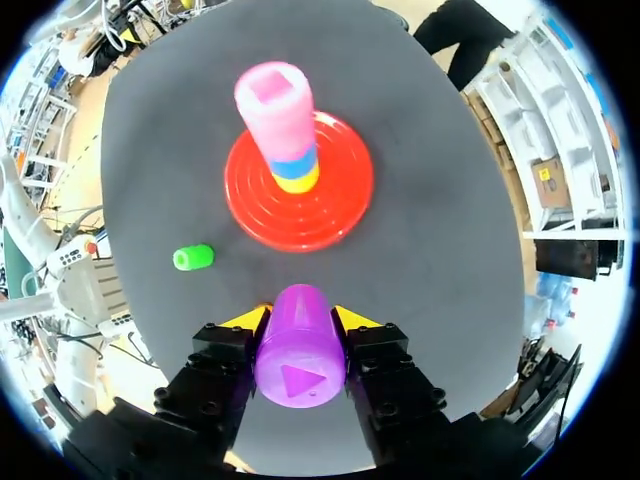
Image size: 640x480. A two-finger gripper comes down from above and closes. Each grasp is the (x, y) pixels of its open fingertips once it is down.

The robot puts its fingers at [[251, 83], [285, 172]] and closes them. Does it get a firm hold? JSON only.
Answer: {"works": true}

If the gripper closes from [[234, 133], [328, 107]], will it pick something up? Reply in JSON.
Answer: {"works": true}

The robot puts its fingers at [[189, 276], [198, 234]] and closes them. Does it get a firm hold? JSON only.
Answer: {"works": true}

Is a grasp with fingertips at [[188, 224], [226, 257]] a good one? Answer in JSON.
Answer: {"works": false, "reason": "slips"}

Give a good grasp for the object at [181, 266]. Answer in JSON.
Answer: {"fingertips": [[193, 237], [200, 276]]}

